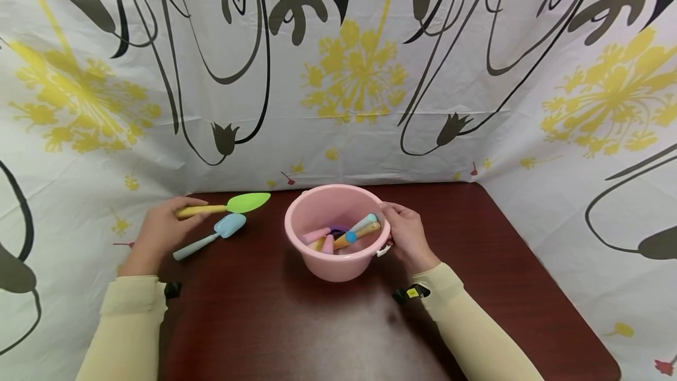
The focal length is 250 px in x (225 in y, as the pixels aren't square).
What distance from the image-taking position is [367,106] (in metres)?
0.614

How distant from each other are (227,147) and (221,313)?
1.456 ft

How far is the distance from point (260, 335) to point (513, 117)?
0.835 meters

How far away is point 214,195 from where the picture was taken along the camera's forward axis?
2.789ft

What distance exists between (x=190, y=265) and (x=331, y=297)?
37.8cm

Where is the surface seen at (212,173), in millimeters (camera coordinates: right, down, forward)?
(-354, -54, 742)

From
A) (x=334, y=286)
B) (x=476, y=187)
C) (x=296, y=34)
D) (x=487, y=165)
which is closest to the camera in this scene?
(x=296, y=34)

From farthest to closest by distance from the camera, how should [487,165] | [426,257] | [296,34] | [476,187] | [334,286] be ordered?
[476,187] > [487,165] > [334,286] > [296,34] > [426,257]

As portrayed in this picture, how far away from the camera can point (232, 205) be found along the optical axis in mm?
586

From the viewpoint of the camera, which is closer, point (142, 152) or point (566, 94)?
point (566, 94)

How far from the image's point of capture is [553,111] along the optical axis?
1.812ft

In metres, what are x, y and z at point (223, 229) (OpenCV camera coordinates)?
(-0.300, 0.122, 0.696)

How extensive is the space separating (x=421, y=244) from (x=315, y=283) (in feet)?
0.890

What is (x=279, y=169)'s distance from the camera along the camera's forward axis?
2.449 ft

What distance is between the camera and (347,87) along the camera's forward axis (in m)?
0.573

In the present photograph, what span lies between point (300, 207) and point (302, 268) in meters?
0.171

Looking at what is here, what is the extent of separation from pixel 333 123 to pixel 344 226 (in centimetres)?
29.0

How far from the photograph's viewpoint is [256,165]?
2.393ft

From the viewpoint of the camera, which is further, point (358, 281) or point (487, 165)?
point (487, 165)

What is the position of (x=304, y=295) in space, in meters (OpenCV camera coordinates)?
(-0.064, 0.264, 0.569)

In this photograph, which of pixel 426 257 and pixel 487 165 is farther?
pixel 487 165

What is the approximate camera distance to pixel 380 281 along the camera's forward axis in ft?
1.948

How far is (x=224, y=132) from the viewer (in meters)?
0.629
